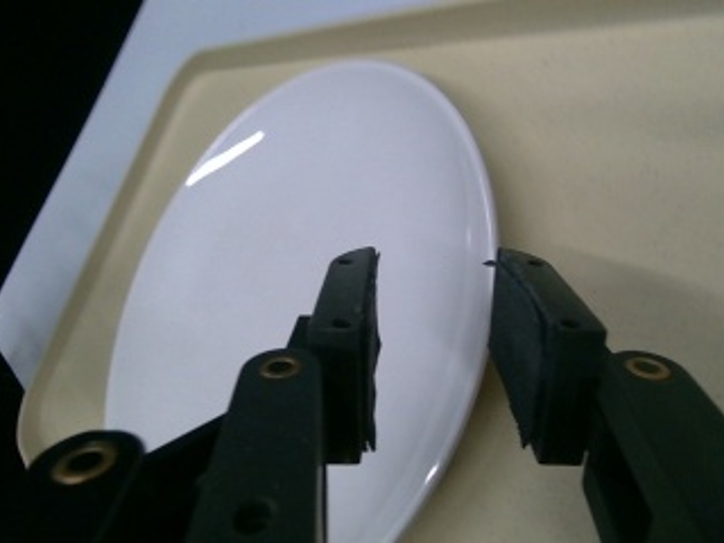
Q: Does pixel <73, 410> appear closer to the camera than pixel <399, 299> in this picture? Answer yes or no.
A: no
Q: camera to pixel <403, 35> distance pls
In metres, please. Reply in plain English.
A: The z-distance from the camera to pixel <403, 35> is 0.197 m.
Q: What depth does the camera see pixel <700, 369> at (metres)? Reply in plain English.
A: Along the camera's viewing axis, pixel <700, 369> is 0.101 m out.
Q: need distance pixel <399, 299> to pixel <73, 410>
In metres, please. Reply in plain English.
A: The direct distance between pixel <399, 299> and pixel <73, 410> works out to 0.234 m.
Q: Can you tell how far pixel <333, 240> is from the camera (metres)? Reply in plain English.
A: In this image, the depth of pixel <333, 240> is roughly 0.191 m.
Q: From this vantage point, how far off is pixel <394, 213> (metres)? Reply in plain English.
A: The camera is separated from pixel <394, 213> by 0.171 m.
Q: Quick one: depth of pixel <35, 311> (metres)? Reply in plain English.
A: Relative to the camera, pixel <35, 311> sits at a depth of 0.400 m.
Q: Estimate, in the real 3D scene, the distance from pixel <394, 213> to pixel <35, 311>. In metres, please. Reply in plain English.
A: The real-world distance between pixel <394, 213> and pixel <35, 311> is approximately 0.355 m.
